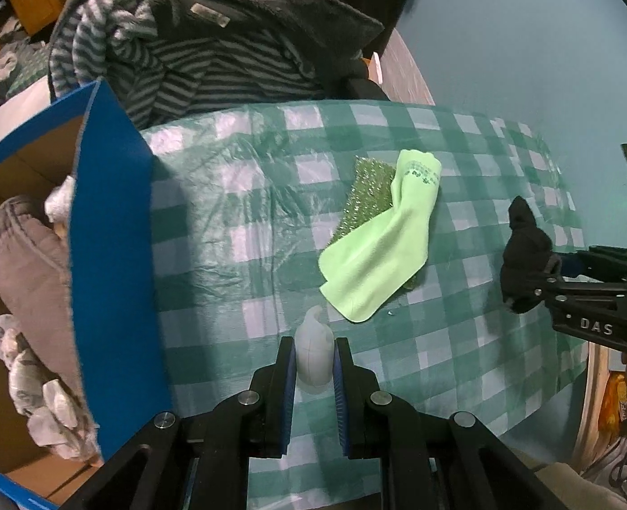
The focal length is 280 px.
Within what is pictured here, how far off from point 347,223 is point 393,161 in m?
0.089

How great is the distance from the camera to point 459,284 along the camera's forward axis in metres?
0.232

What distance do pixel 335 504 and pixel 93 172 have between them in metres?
0.317

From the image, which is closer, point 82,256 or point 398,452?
point 398,452

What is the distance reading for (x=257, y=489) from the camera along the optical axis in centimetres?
16.9

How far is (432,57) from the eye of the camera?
0.594 meters

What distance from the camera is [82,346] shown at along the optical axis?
8.7 centimetres

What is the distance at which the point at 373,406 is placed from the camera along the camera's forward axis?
7.2 cm

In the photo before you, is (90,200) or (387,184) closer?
(90,200)

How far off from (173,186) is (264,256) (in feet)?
0.348

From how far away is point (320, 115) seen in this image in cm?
25.0

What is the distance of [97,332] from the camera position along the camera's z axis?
0.104m

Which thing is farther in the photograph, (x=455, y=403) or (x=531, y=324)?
(x=531, y=324)

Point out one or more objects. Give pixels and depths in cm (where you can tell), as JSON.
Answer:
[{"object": "open blue cardboard box", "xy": [111, 240], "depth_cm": 13.6}, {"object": "light green sock", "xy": [381, 249], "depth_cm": 19.7}, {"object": "grey cloth", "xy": [29, 258]}, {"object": "green checked tablecloth", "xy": [233, 194], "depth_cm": 22.1}]

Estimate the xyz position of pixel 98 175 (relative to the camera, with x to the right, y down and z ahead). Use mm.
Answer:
(-127, -50, 122)

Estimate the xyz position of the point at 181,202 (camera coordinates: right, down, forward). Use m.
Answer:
(-0.113, -0.047, 0.215)

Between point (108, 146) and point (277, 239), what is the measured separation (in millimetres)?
148

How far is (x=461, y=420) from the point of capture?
0.201ft
